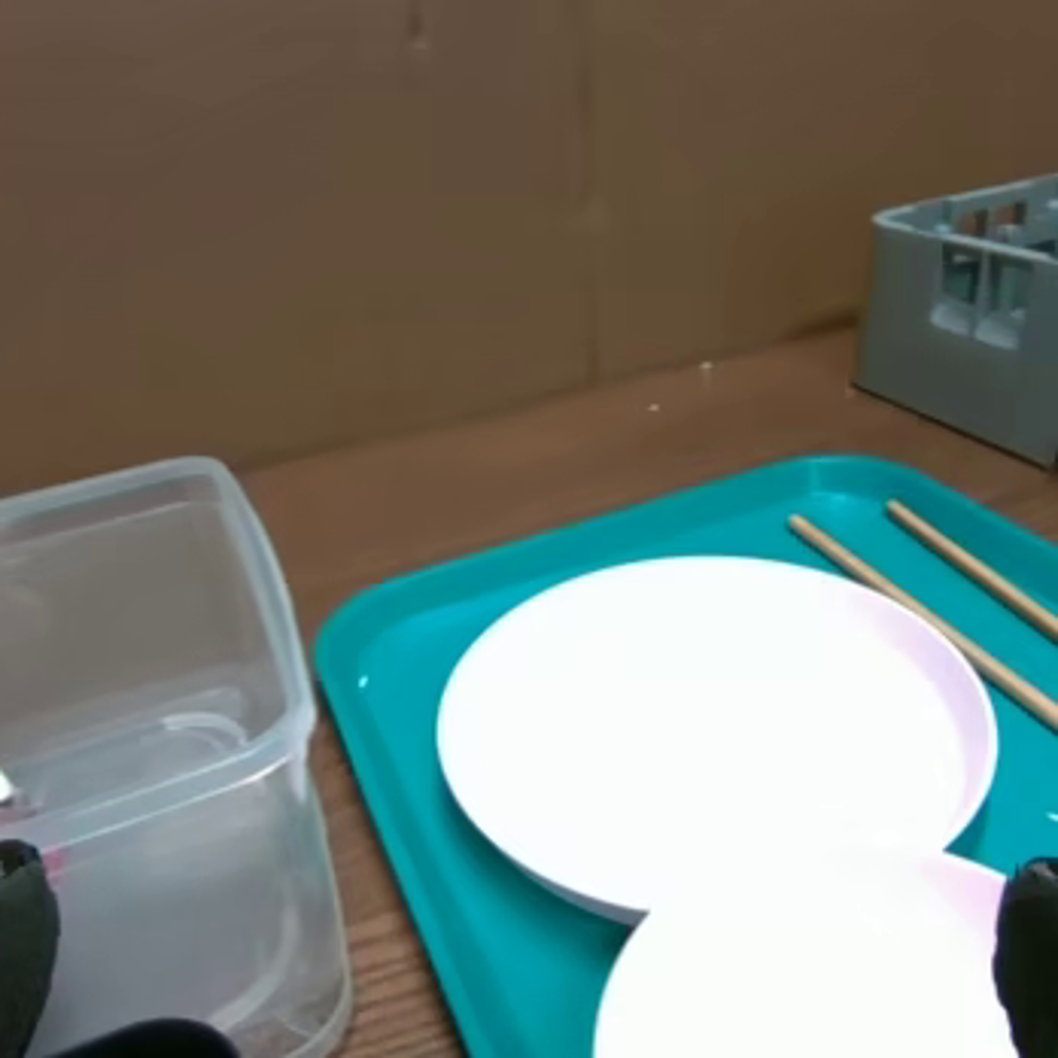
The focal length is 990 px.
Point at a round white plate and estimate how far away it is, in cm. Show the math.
Position in the image: (706, 703)
Edge pixels: (449, 783), (965, 665)
Span in pixels = sqrt((965 - 449)^2 + (783 - 665)^2) = 529 px
Physical span: about 18.3 cm
Depth = focal length * physical span / span in pixels = 990 * 18.3 / 529 = 34.2 cm
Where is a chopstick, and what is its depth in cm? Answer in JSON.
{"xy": [1026, 694], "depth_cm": 34.9}
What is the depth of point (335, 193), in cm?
55.5
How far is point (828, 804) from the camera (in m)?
0.316
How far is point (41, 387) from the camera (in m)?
0.547
